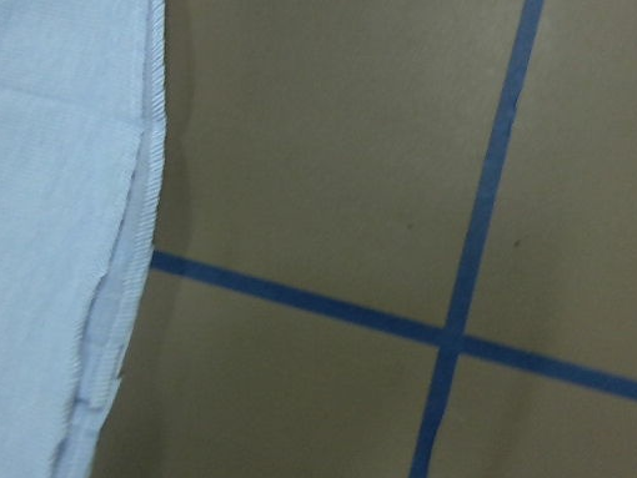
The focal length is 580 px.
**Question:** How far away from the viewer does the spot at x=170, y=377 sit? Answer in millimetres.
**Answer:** ~288mm

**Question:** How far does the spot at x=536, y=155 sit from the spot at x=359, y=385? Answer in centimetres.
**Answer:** ~14.9cm

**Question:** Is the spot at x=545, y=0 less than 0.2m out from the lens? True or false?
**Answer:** False

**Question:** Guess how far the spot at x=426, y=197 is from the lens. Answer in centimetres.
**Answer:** ~29.7cm

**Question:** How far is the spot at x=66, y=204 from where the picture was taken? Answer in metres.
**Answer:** ~0.293m

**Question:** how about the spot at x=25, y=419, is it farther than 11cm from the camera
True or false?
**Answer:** True

